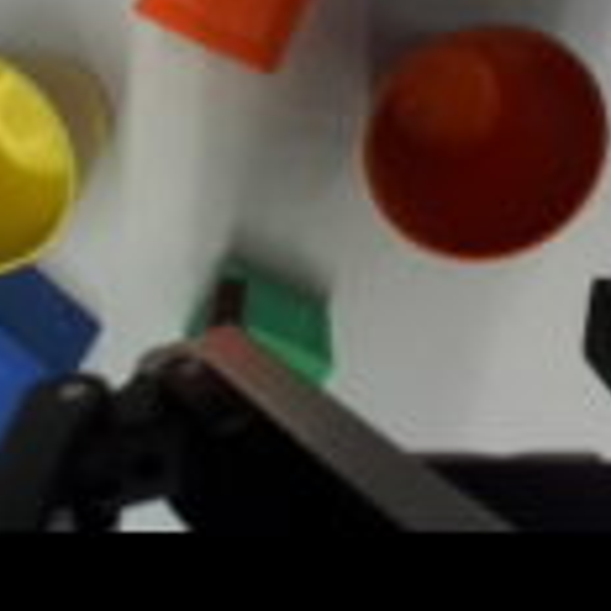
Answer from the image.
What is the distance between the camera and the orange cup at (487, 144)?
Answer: 10.8 in
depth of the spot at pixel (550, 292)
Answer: 12.4 in
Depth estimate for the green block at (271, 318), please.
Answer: 10.9 in
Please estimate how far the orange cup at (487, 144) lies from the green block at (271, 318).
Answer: 4.8 in
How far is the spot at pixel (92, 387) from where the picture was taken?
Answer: 4.1 in
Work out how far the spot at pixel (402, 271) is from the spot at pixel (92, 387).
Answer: 8.7 in
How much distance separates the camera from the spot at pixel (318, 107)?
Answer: 10.7 in
